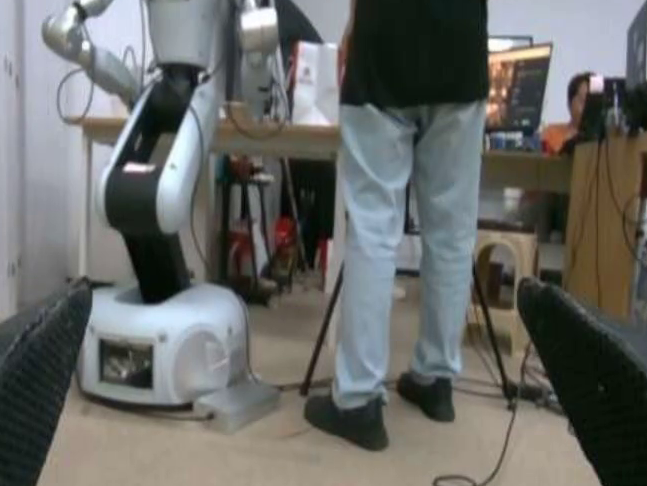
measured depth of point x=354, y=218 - 1.25 m
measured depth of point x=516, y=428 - 1.40 m
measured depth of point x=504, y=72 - 2.70 m
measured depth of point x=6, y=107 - 1.76 m
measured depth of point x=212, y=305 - 1.34 m
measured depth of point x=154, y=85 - 1.48 m
